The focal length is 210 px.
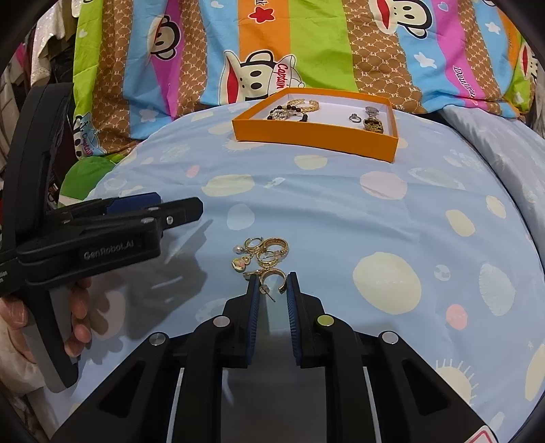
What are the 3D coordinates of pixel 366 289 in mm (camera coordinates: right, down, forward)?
(57, 37, 117)

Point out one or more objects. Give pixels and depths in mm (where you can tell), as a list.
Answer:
- striped cartoon-monkey sheet [307, 51]: 365 mm
- dark ring [373, 124]
- silver ring [354, 118]
- quilt [341, 211]: 162 mm

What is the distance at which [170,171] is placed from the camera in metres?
0.248

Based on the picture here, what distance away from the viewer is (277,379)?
9.2 centimetres

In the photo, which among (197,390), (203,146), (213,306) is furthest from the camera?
(203,146)

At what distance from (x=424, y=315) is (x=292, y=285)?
0.087 m

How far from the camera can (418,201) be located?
0.158 metres

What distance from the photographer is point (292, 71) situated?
0.400 meters

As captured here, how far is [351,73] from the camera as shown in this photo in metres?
0.369

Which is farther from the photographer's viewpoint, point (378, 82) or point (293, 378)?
point (378, 82)

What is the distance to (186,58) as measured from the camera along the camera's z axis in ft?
1.493

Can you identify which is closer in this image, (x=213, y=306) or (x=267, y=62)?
(x=213, y=306)

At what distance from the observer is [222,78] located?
43.9cm

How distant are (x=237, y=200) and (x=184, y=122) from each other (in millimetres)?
323

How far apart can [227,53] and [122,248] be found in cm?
53.7

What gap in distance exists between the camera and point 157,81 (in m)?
0.472

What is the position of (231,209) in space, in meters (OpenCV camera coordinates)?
(-0.036, -0.017, 0.181)

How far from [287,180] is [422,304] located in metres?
0.154
